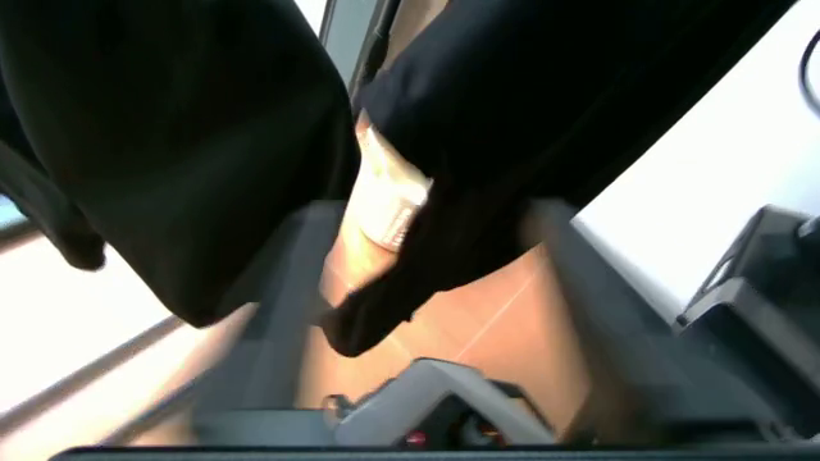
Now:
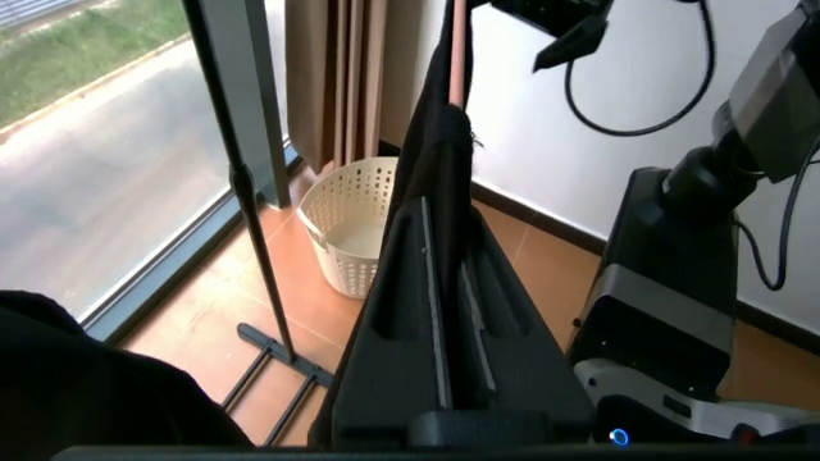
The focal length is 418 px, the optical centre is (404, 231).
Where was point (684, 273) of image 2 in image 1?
[806, 317]
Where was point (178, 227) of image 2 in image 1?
hidden
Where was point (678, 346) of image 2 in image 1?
[786, 382]
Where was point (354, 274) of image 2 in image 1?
[393, 218]
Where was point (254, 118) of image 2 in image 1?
[355, 24]
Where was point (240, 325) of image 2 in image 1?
hidden
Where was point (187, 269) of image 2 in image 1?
hidden
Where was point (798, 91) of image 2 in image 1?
out of view
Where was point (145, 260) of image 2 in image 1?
hidden
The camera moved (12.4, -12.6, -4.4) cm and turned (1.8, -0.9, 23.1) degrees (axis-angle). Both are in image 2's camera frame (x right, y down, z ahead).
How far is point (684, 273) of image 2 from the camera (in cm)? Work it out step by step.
Same point in image 1: (806, 317)
Lens distortion: small
With the camera's turn undone = (806, 317) rotated by (-1.8, 0.9, -23.1) degrees = (823, 163)
Parallax in x = 823 - 684 = 139 px
Pixels from centre = 823 - 404 = 419 px
Depth = (focal length * move right - pixels from centre * move ahead) / parallax = (418 * 12.4 - 419 * (-4.4)) / 139 = (5183.2 - (-1843.6)) / 139 = 7026.8 / 139 = 50.6 cm
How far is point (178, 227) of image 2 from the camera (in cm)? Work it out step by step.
Same point in image 1: hidden, so can't triangulate
Estimated depth: about 148.1 cm
